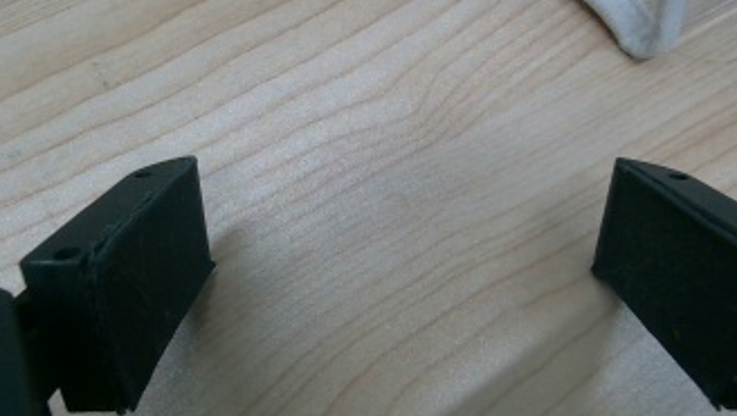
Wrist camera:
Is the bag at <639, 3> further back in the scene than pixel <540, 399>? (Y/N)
Y
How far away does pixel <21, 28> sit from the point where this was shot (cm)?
12.7 cm
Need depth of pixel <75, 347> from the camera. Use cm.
6.1 cm
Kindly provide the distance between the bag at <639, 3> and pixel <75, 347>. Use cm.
14.5 cm
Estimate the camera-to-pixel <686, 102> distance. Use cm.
12.1 cm
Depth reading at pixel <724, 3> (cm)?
13.4 cm
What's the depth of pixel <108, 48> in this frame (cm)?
12.5 cm
